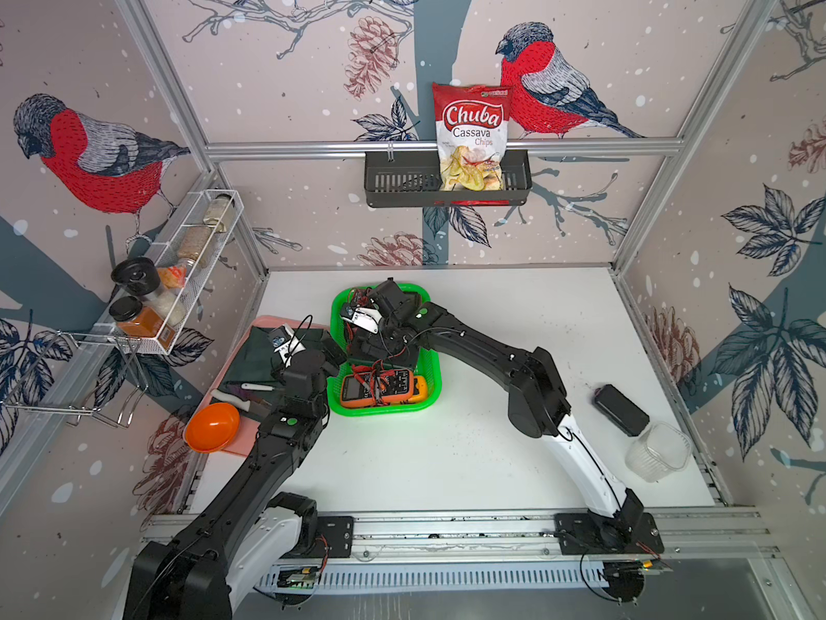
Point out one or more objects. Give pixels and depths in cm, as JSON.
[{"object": "yellow multimeter", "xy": [419, 394], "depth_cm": 89.6}, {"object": "orange black multimeter", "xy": [381, 386], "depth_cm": 86.4}]
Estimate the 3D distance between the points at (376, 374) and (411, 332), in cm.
23.6
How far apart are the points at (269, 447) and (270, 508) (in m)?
0.16
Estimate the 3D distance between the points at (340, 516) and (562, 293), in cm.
85.1
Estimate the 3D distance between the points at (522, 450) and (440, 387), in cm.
23.7
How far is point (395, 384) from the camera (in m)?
0.87
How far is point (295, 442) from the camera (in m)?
0.57
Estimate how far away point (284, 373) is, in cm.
72.8
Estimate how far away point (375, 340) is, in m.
0.84
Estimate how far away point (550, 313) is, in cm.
111.0
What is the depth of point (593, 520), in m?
0.68
